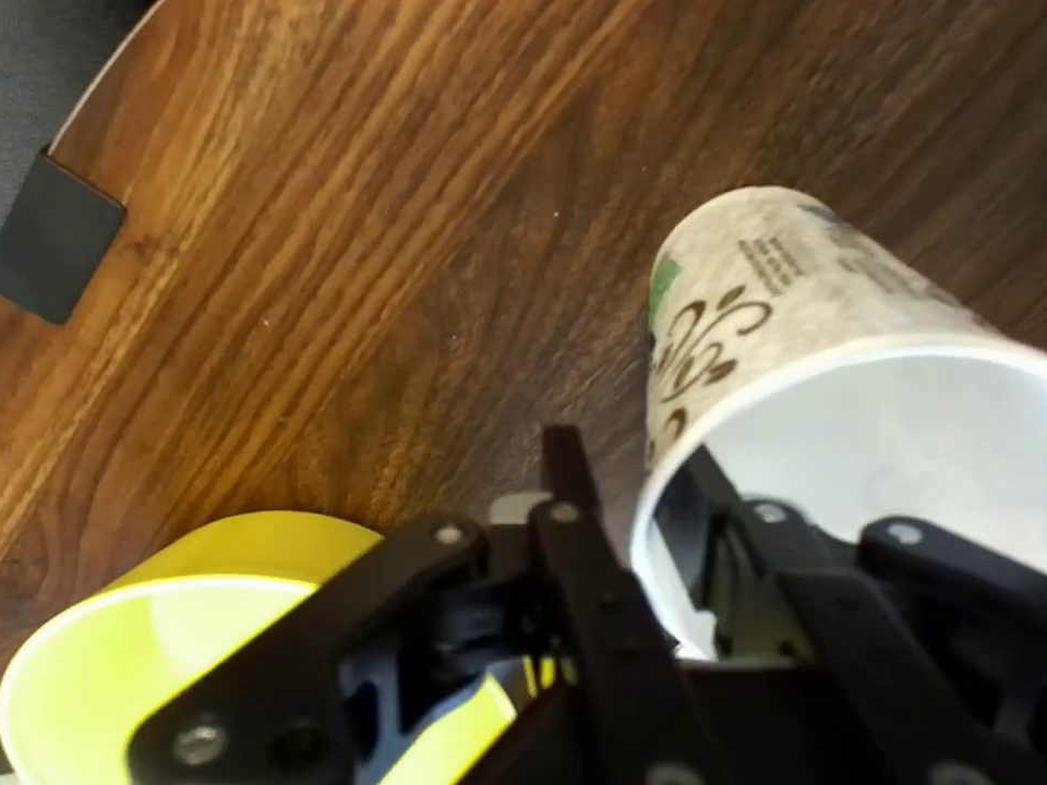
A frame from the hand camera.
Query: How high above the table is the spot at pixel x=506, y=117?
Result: 0.0 cm
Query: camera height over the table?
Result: 23.1 cm
